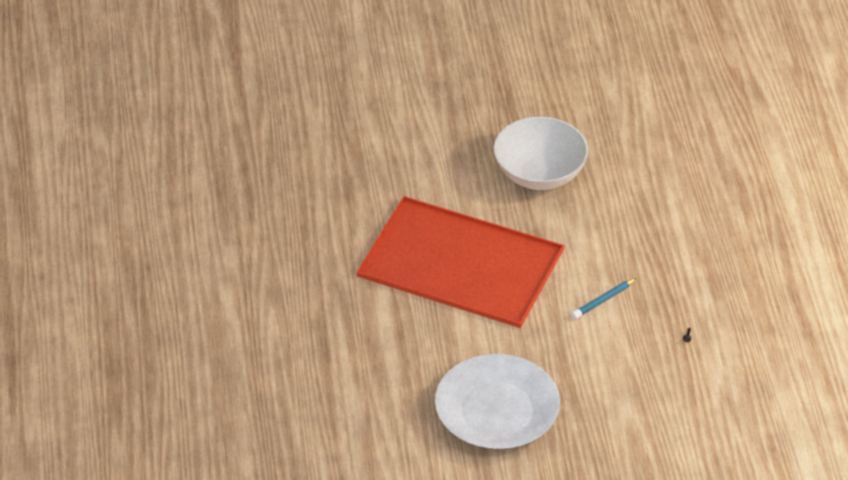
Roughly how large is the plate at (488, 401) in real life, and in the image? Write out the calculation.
Physical span ~ 20.1 cm
Opposite edges: (435, 401), (559, 401)
Apparent span = 559 - 435 = 124 px
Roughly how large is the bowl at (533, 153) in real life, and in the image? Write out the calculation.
Physical span ~ 16.2 cm
Opposite edges: (495, 153), (587, 153)
Apparent span = 587 - 495 = 92 px
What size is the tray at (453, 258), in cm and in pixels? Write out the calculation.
Physical span ~ 30.3 cm
Opposite edges: (379, 235), (542, 286)
Apparent span = sqrt((542 - 379)**2 + (286 - 235)**2) = 171 px
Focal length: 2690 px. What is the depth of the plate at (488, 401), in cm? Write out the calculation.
Depth = focal length * physical span / apparent span = 2690 * 20.1 / 124 = 436.0 cm
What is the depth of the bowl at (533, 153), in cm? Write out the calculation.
Depth = focal length * physical span / apparent span = 2690 * 16.2 / 92 = 473.7 cm
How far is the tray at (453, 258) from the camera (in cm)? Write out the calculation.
Depth = focal length * physical span / apparent span = 2690 * 30.3 / 171 = 476.6 cm
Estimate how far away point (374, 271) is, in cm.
459.0
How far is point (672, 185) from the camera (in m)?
4.744
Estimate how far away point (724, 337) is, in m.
4.491
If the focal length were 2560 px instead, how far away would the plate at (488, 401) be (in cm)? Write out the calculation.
Depth = focal length * physical span / apparent span = 2560 * 20.1 / 124 = 415.0 cm
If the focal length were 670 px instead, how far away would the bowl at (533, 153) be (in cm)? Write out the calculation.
Depth = focal length * physical span / apparent span = 670 * 16.2 / 92 = 118.0 cm
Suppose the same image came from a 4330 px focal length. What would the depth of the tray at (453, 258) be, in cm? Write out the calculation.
Depth = focal length * physical span / apparent span = 4330 * 30.3 / 171 = 767.2 cm
